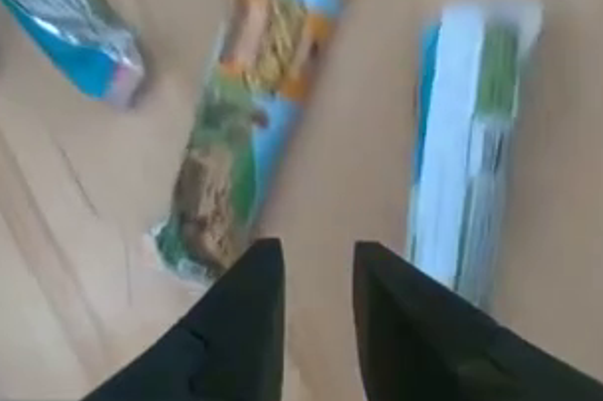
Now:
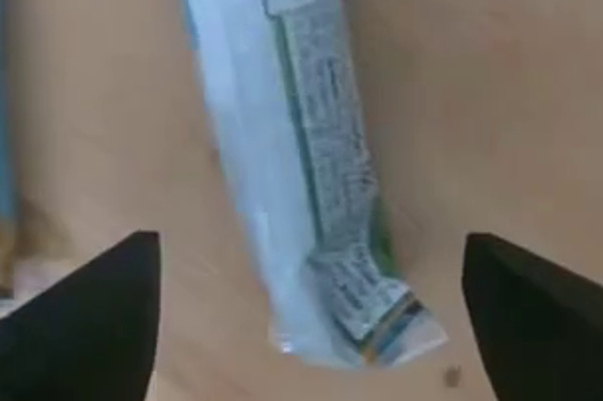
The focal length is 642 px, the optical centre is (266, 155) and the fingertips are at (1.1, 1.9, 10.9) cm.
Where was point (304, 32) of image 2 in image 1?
[482, 193]
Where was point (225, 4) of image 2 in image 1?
[443, 166]
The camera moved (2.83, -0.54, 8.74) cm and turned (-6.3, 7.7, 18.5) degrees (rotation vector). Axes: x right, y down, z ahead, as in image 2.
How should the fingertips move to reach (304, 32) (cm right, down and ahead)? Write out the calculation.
In image 1: (482, 193)
Lens distortion: small
With the camera's turn undone = (482, 193) rotated by (6.3, -7.7, -18.5) degrees = (381, 68)
Shift in x = 381 - 304 = 77 px
Pixels from centre = 381 - 266 = 115 px
Depth = (focal length * move right - pixels from centre * move ahead) / shift = (642 * 2.83 - 115 * 8.74) / 77 = (1816.86 - 1005.1) / 77 = 811.76 / 77 = 10.5 cm
Right of the camera = (x - centre x) * depth / focal length = (304 - 266) * 10.5 / 642 = 0.6 cm
Down from the camera = (y - centre y) * depth / focal length = (32 - 155) * 10.5 / 642 = -2.0 cm
From the fingertips = (right, down, depth) - fingertips = (0.6, -2.0, 10.5) - (1.1, 1.9, 10.9) = (-0.5, -3.9, -0.4) cm
Between the fingers? no
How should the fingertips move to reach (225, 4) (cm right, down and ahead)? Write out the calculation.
In image 1: (443, 166)
Lens distortion: small
With the camera's turn undone = (443, 166) rotated by (6.3, -7.7, -18.5) degrees = (339, 55)
Shift in x = 339 - 225 = 114 px
Pixels from centre = 339 - 266 = 73 px
Depth = (focal length * move right - pixels from centre * move ahead) / shift = (642 * 2.83 - 73 * 8.74) / 114 = (1816.86 - 638.02) / 114 = 1178.84 / 114 = 10.3 cm
Right of the camera = (x - centre x) * depth / focal length = (225 - 266) * 10.3 / 642 = -0.7 cm
Down from the camera = (y - centre y) * depth / focal length = (4 - 155) * 10.3 / 642 = -2.4 cm
From the fingertips = (right, down, depth) - fingertips = (-0.7, -2.4, 10.3) - (1.1, 1.9, 10.9) = (-1.8, -4.3, -0.6) cm
Between the fingers? no
